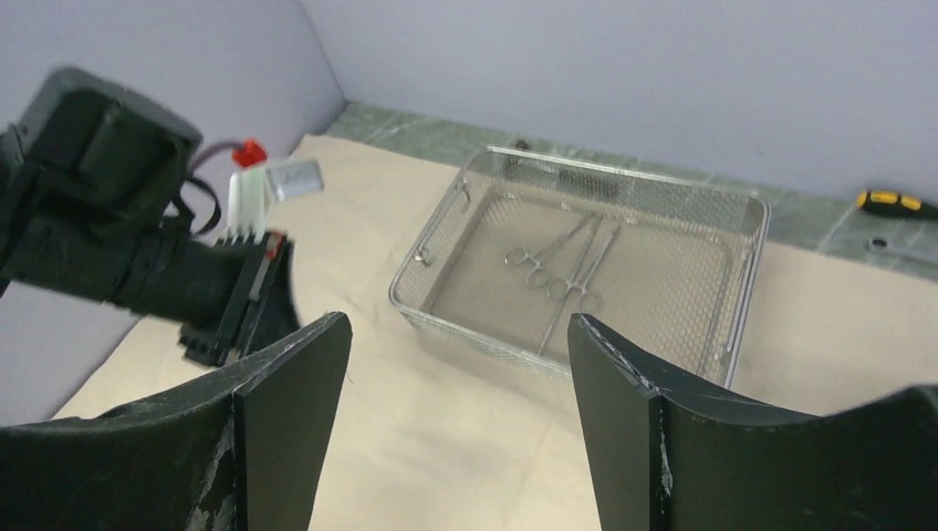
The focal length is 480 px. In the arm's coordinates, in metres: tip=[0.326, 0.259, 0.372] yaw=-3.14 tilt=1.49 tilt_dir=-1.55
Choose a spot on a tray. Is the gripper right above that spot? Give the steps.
Tray: pixel (673, 279)
Where the gripper would land: (578, 507)
Error right in the image: about 0.129 m
Error up in the image: about 0.224 m
Image right, in the arm's axes = (cos(yaw), sin(yaw)) = (cos(-3.14), sin(-3.14)) = (-1.000, -0.002)
Image up, in the arm's axes = (-sin(yaw), cos(yaw)) = (0.002, -1.000)
Move = error right * image right + error up * image up = 0.129 * (-1.000, -0.002) + 0.224 * (0.002, -1.000) = (-0.129, -0.224) m
Goal = tip + move = (0.326, 0.259) + (-0.129, -0.224) = (0.197, 0.035) m
Length of the move = sqrt((-0.129)^2 + (-0.224)^2) = 0.258 m
Lined up (within 0.02 m)? 0.258 >= 0.02, so no
